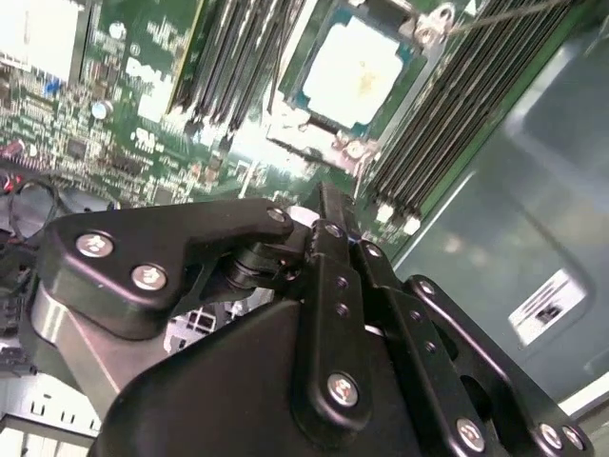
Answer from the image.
Input: For this image, determine the depth of the cpu at (353, 69).
Output: around 200 millimeters
Input: For this image, determine the depth of the surface at (314, 353).
Output: around 68 millimeters
Input: For this image, determine the depth of the surface at (580, 211).
Output: around 153 millimeters
Input: For this image, determine the depth of the surface at (340, 271).
Output: around 97 millimeters
Input: For this image, determine the depth of the surface at (223, 96).
Output: around 213 millimeters
